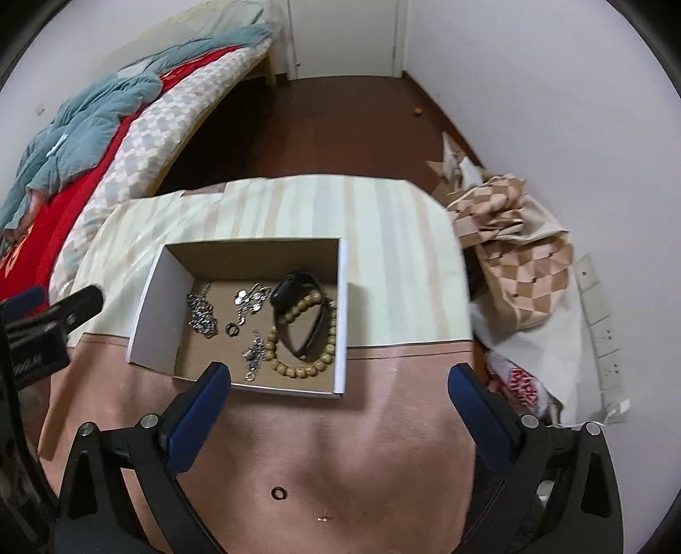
Tell me the distance from the viewpoint to the small pendant located at x=254, y=354.
A: 12.9 centimetres B: 23.4 centimetres C: 42.4 centimetres
B: 23.4 centimetres
How far is the point at x=433, y=419 located from the small pendant located at x=254, y=354?
A: 8.9 centimetres B: 17.5 centimetres
B: 17.5 centimetres
How far would I have to move to get from the cloth-covered table located at x=383, y=239 to the point at x=151, y=397 in a straight line?
A: 84.9 centimetres B: 31.4 centimetres C: 51.6 centimetres
B: 31.4 centimetres
Camera distance of the cloth-covered table located at x=383, y=239?
A: 41.1 centimetres B: 28.7 centimetres
B: 28.7 centimetres
Depth reading at the point at x=489, y=210?
A: 29.8 centimetres B: 50.6 centimetres
B: 50.6 centimetres
What's the depth to the point at x=151, y=397?
A: 38.2 centimetres B: 124.5 centimetres C: 69.0 centimetres D: 21.2 centimetres
D: 21.2 centimetres
If you measured straight from the point at x=489, y=210 to the point at x=184, y=119 with a ruler, what would you get?
A: 83.5 centimetres B: 175.9 centimetres C: 370.5 centimetres
A: 83.5 centimetres
